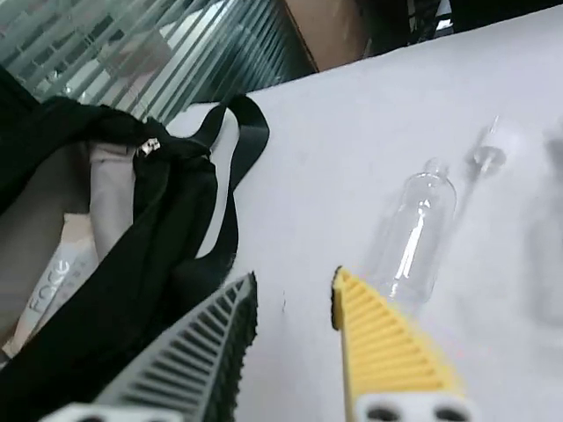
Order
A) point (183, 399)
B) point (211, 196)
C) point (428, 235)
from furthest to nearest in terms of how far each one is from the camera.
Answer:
point (211, 196)
point (428, 235)
point (183, 399)

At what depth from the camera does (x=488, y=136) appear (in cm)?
32.6

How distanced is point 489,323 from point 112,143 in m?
0.377

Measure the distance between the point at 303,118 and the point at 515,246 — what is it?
239mm

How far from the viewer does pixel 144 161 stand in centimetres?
41.1

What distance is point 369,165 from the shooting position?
35.7 centimetres

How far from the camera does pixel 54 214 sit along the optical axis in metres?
0.415

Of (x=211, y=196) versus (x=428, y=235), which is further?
(x=211, y=196)

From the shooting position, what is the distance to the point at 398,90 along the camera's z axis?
0.396 m

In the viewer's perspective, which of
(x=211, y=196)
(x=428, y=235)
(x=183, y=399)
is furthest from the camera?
(x=211, y=196)

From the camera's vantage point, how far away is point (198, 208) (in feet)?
1.264

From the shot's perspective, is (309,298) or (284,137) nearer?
(309,298)

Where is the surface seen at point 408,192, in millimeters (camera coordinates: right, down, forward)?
(108, -13, 320)

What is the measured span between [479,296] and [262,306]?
0.499ft

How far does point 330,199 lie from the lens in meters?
0.351

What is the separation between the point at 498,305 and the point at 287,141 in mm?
247

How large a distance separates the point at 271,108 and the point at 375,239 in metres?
0.214

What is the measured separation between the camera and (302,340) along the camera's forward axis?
0.928 feet

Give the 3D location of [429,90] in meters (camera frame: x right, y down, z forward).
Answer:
(0.148, -0.112, 0.380)

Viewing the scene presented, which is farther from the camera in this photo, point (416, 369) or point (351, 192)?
point (351, 192)

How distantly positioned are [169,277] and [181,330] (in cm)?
24.8

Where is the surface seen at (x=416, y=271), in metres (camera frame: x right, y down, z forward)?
(0.100, 0.044, 0.280)

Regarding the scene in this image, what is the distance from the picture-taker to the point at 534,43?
14.33 inches
